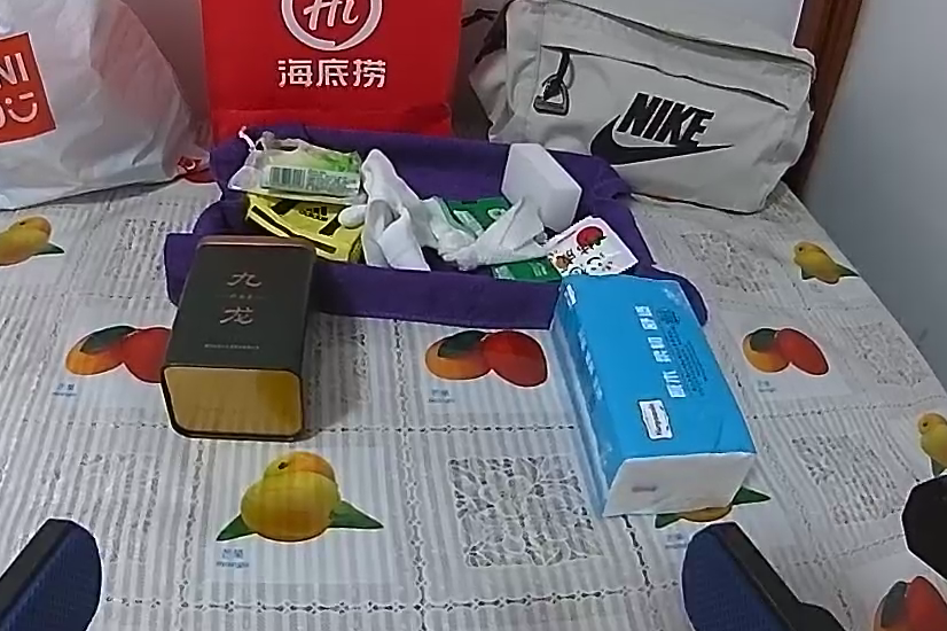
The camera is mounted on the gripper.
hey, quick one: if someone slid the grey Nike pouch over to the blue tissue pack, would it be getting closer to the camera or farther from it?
closer

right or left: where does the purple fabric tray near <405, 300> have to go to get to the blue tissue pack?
right

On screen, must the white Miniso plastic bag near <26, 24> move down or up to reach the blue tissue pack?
down

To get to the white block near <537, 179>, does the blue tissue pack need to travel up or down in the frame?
up

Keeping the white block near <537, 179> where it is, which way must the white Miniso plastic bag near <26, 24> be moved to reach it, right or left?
right

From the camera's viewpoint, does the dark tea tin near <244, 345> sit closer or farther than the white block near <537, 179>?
closer

